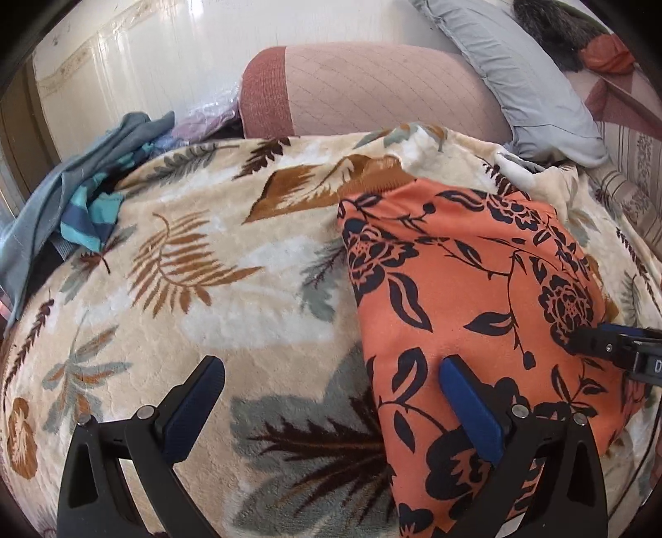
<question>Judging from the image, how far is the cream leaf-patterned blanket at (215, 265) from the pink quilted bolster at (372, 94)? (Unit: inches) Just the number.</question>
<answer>15.5</answer>
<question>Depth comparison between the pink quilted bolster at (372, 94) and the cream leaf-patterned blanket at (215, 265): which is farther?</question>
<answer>pink quilted bolster</answer>
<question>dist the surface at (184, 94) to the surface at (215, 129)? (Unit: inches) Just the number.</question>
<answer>13.8</answer>
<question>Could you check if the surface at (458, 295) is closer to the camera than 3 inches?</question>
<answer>no</answer>
